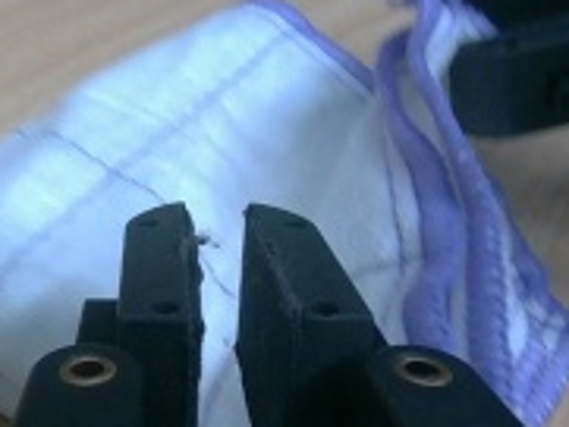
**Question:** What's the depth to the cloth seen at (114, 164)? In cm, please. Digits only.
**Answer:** 14.9

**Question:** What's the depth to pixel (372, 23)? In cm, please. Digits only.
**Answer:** 28.1

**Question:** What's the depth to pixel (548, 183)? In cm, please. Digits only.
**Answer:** 25.5

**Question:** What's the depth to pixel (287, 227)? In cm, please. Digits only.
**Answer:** 8.9

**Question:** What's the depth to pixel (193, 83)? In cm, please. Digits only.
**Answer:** 17.9

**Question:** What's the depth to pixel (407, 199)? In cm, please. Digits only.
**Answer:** 15.3

